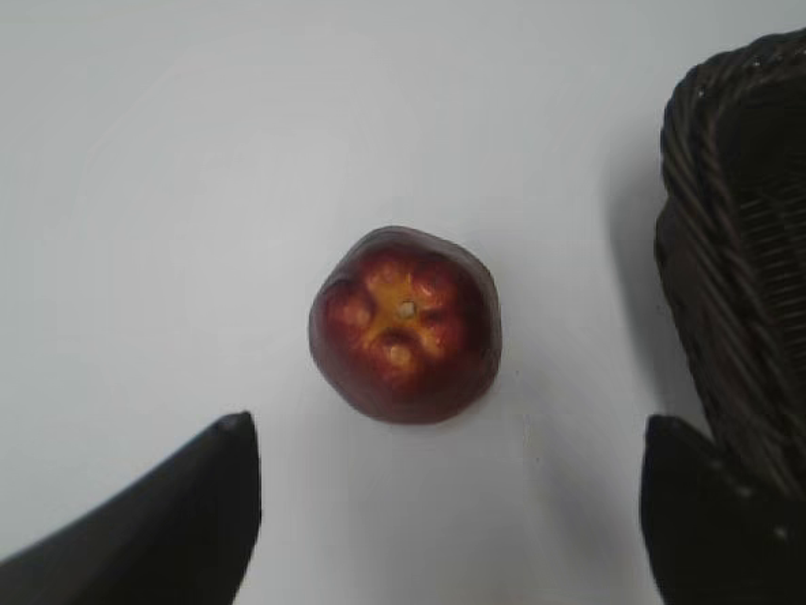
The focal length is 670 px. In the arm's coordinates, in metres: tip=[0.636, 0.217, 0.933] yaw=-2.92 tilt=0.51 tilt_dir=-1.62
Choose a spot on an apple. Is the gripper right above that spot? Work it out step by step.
Apple: pixel (405, 326)
Spot straight below the gripper: (394, 411)
Offset right in the picture ~ 0.002 m
Offset up in the picture ~ 0.029 m
Picture right, in the arm's axes = (cos(yaw), sin(yaw)) = (cos(-2.92), sin(-2.92)) = (-0.976, -0.220)
Picture up, in the arm's axes = (-sin(yaw), cos(yaw)) = (0.220, -0.976)
Move = offset right * picture right + offset up * picture up = 0.002 * (-0.976, -0.220) + 0.029 * (0.220, -0.976) = (0.004, -0.029) m
Target = tip + move = (0.636, 0.217) + (0.004, -0.029) = (0.640, 0.188) m
Distance to move = sqrt(0.004**2 + (-0.029)**2) = 0.029 m
Lined up (within 0.02 m)? 0.029 >= 0.02, so no
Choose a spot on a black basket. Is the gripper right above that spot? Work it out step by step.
Black basket: pixel (763, 251)
Spot straight below the gripper: (394, 411)
Offset right in the picture ~ 0.178 m
Offset up in the picture ~ 0.072 m
Picture right, in the arm's axes = (cos(yaw), sin(yaw)) = (cos(-2.92), sin(-2.92)) = (-0.976, -0.220)
Picture up, in the arm's axes = (-sin(yaw), cos(yaw)) = (0.220, -0.976)
Move = offset right * picture right + offset up * picture up = 0.178 * (-0.976, -0.220) + 0.072 * (0.220, -0.976) = (-0.158, -0.109) m
Target = tip + move = (0.636, 0.217) + (-0.158, -0.109) = (0.478, 0.108) m
Distance to move = sqrt((-0.158)**2 + (-0.109)**2) = 0.192 m
Lined up (within 0.02 m)? 0.192 >= 0.02, so no
